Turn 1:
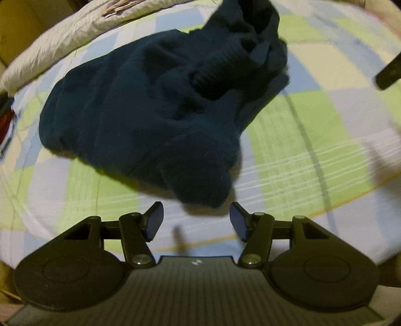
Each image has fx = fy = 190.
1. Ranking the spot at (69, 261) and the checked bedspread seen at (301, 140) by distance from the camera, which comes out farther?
The checked bedspread seen at (301, 140)
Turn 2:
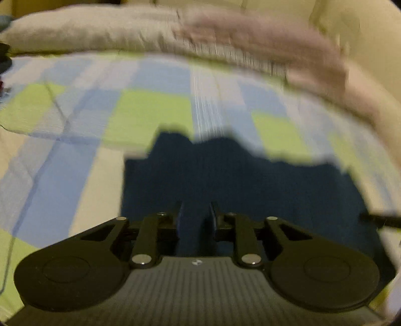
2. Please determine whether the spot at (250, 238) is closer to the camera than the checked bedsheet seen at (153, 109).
Yes
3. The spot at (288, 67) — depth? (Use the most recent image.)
0.556 m
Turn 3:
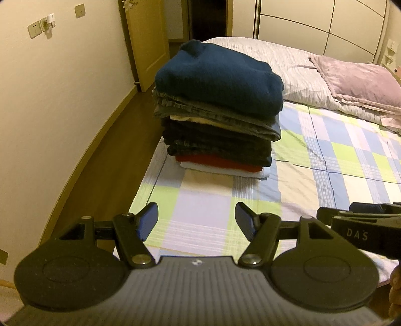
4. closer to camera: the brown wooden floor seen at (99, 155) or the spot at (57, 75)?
The spot at (57, 75)
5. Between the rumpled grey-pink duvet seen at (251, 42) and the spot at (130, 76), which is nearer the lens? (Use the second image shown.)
The spot at (130, 76)
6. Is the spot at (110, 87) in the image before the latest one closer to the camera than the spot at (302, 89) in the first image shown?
No
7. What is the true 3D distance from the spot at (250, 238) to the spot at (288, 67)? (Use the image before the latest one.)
0.674 m
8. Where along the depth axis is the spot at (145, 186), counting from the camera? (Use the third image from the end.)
0.204 m
